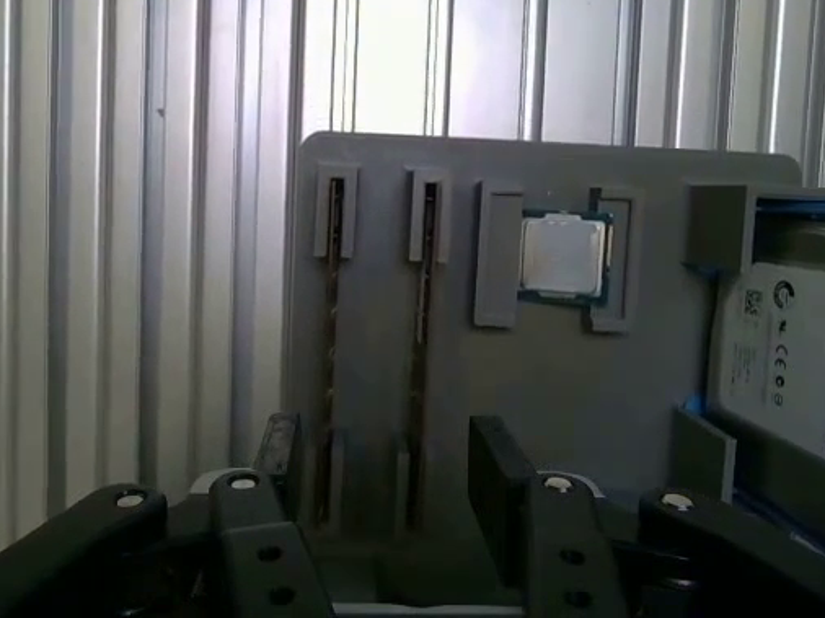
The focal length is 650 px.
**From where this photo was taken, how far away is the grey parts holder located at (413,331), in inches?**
10.5 in

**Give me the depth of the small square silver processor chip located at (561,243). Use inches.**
10.0 in

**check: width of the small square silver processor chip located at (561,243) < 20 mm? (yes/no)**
no

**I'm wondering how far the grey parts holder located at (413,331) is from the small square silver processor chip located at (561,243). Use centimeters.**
6.9 cm

